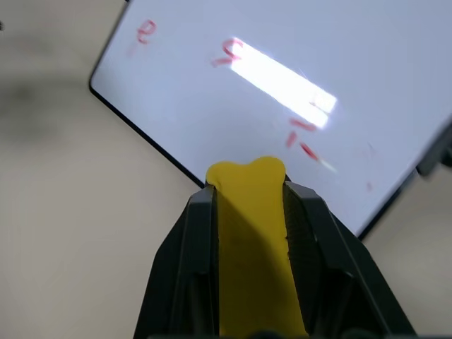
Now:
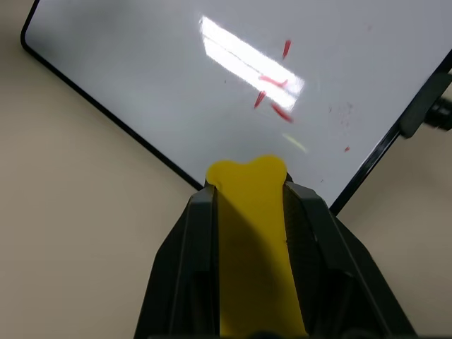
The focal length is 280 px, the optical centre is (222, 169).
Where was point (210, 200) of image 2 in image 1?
on the gripper
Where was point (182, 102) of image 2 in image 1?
[199, 131]
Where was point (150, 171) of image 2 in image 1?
[173, 189]
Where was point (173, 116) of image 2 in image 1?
[192, 143]
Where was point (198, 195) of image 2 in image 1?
on the gripper
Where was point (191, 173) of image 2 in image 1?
hidden
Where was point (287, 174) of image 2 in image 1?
on the gripper
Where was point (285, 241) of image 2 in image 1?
on the gripper
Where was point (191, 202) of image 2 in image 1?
on the gripper
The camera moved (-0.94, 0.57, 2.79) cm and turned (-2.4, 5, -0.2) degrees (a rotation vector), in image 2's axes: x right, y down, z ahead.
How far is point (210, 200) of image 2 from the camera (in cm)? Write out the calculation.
Match in image 1: it moves with the camera, so can't triangulate
Depth: about 8.3 cm
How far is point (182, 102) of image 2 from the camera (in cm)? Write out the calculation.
Match in image 1: (199, 131)
Lens distortion: small
With the camera's turn undone = (199, 131) rotated by (2.4, -5, 0.2) degrees = (174, 118)
Disparity in y = 118 - 102 = 16 px
Pixels from centre = 118 - 169 = -51 px
Depth = (focal length * move down - pixels from centre * move ahead) / disparity = (280 * 0.57 - (-51) * 2.79) / 16 = (159.6 - (-142.29)) / 16 = 301.89 / 16 = 18.9 cm
